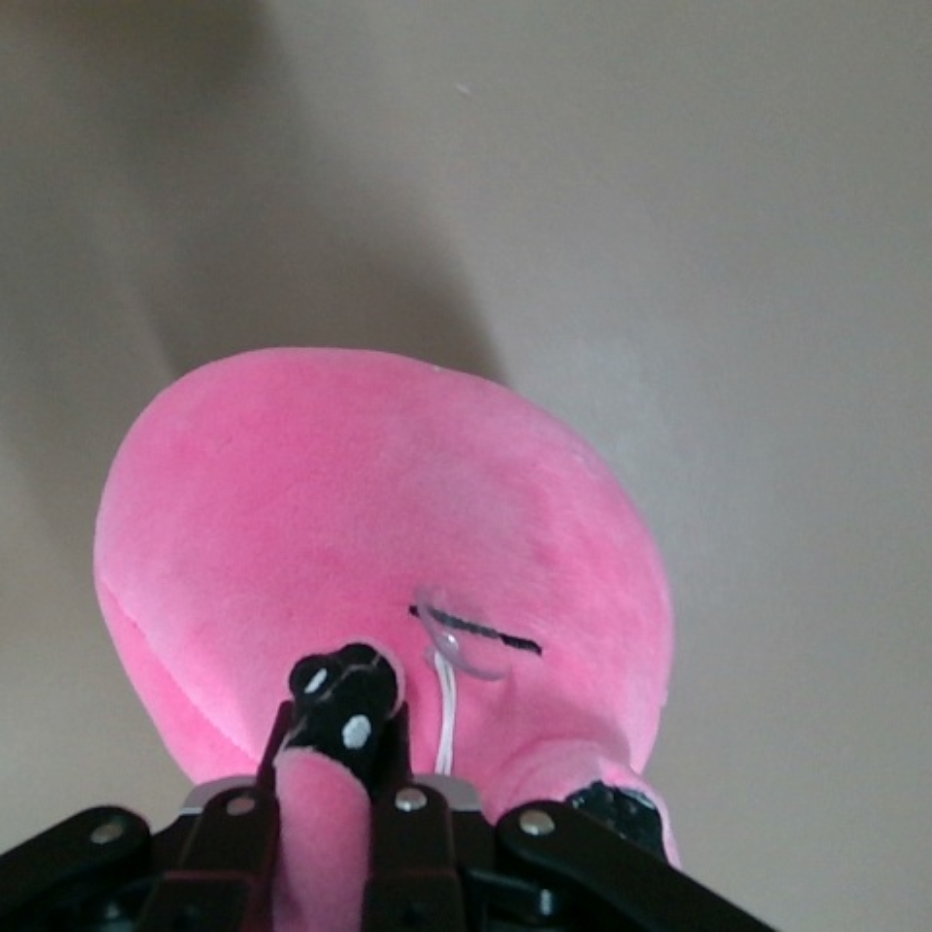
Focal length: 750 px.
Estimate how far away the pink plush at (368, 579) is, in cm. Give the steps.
Actual span ≈ 15.3 cm
Endpoints: (95, 536), (670, 628)
Span in the image = √((670 - 95)² + (628 - 536)²) = 582 px
Depth = focal length × actual span / span in the image = 750 × 15.3 / 582 = 19.7 cm
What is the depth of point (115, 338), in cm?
46.0
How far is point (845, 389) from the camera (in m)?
0.422
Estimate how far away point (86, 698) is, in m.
0.515
